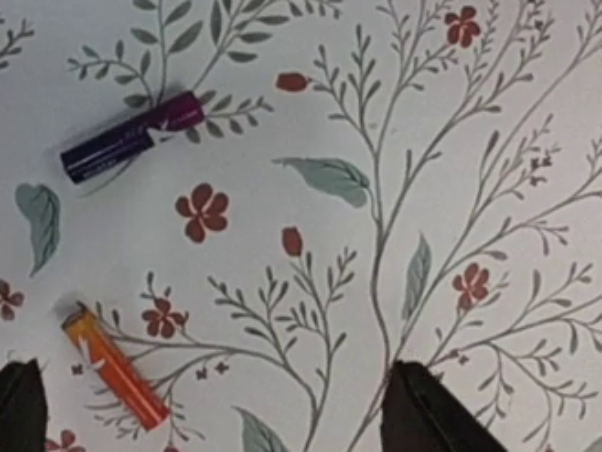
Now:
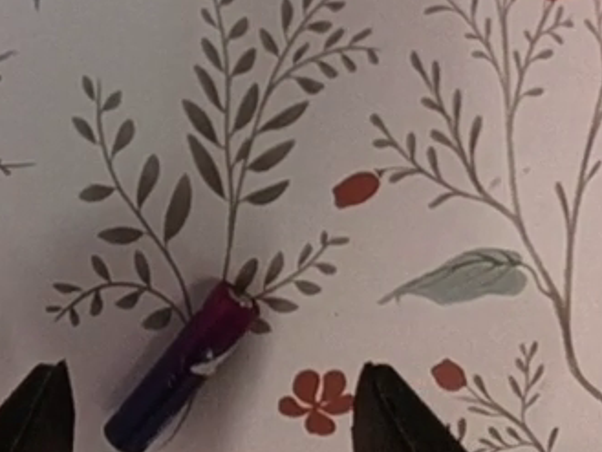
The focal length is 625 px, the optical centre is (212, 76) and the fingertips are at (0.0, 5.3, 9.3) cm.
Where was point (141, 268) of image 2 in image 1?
[144, 62]
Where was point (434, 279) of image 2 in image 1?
[311, 165]
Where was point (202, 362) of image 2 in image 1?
[156, 130]
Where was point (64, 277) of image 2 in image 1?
[93, 44]
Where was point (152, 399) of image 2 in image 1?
[107, 145]
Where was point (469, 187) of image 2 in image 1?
[356, 119]
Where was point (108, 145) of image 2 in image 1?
out of view
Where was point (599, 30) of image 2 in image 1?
[471, 75]
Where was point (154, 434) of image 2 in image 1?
[93, 173]
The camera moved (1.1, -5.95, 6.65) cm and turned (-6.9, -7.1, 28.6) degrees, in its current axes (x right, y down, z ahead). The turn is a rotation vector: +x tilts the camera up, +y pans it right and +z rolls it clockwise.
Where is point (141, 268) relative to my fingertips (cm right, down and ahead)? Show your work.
Match in image 1: (144, 62)
Lens distortion: small
Without the rotation = (144, 62) rotated by (6.9, 7.1, -28.6) degrees = (202, 5)
Shift in y = 5 - 268 = -263 px
Pixels from centre = 5 - 76 = -71 px
Depth = (focal length * move down - pixels from centre * move ahead) / shift = (625 * (-5.95) - (-71) * 6.65) / (-263) = (-3718.75 - (-472.15)) / (-263) = -3246.6 / (-263) = 12.3 cm
Right of the camera = (x - centre x) * depth / focal length = (141 - 212) * 12.3 / 625 = -1.4 cm
Down from the camera = (y - centre y) * depth / focal length = (268 - 76) * 12.3 / 625 = 3.8 cm
Offset = (right, down, depth) - fingertips = (-1.4, 3.8, 12.3) - (0.0, 5.3, 9.3) = (-1.4, -1.5, 3.0) cm
Between the fingers? no
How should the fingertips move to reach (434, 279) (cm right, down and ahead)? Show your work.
Match in image 1: (311, 165)
Lens distortion: significant, but it mostly cancels in the depth
Without the rotation = (311, 165) rotated by (6.9, 7.1, -28.6) degrees = (402, 15)
Shift in y = 15 - 279 = -264 px
Pixels from centre = 15 - 76 = -61 px
Depth = (focal length * move down - pixels from centre * move ahead) / shift = (625 * (-5.95) - (-61) * 6.65) / (-264) = (-3718.75 - (-405.65)) / (-264) = -3313.1 / (-264) = 12.5 cm
Right of the camera: about 4.8 cm
Down from the camera: about 4.4 cm
Offset = (right, down, depth) - fingertips = (4.8, 4.4, 12.5) - (0.0, 5.3, 9.3) = (4.8, -0.9, 3.2) cm
Between the fingers? no
